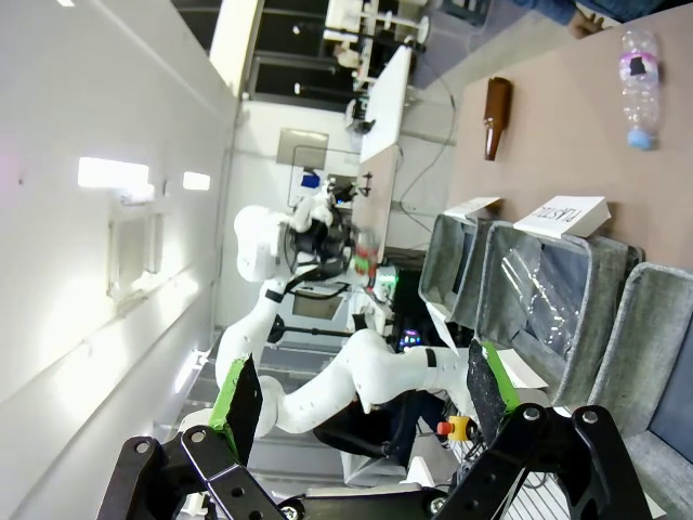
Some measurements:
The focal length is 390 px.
### the point at (305,152) further from lens than the point at (599,245)
Reply YES or NO.
YES

### Tell me the distance from the viewpoint to the point at (167,372). No need to be exact.
The picture puts the point at (167,372) at a depth of 3.6 m.

### Please report the distance between the lens and the point at (489,36). No need to be exact.
The camera sees the point at (489,36) at a depth of 2.6 m.

### Depth reading at the point at (599,200)? No need to be exact.
The depth of the point at (599,200) is 0.5 m.

### I want the one farther from the camera, the point at (203,180) or the point at (244,302).
Of the point at (203,180) and the point at (244,302), the more remote from the camera is the point at (244,302).

